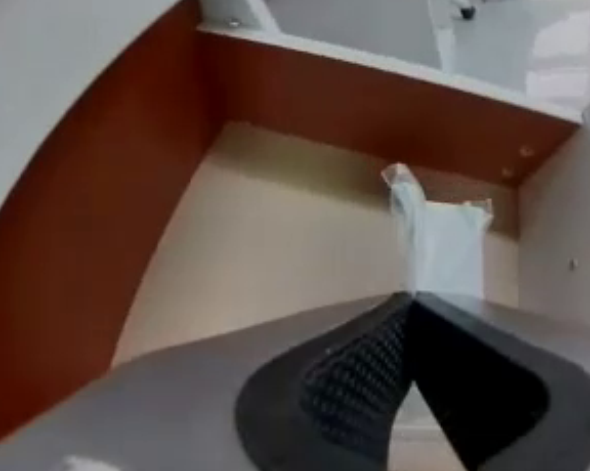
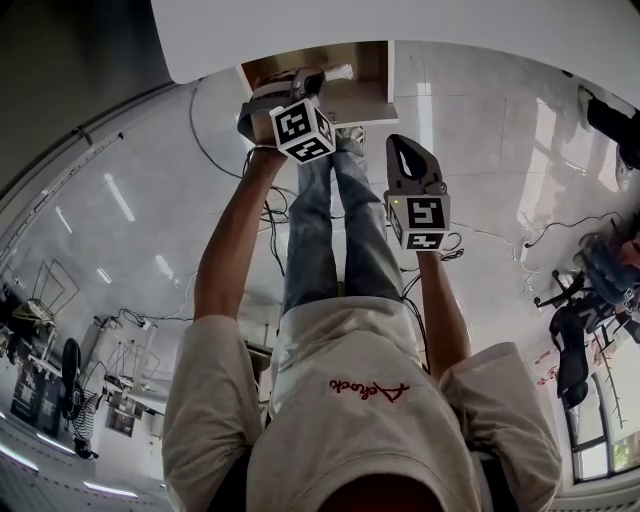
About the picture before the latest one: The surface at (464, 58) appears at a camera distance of 36.2 inches.
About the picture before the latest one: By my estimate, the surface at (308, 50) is 6.7 inches from the camera.
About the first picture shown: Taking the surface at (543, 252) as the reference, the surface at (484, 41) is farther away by 29.0 inches.
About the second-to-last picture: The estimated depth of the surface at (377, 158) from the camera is 9.6 inches.
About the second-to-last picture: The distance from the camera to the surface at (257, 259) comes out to 9.3 inches.
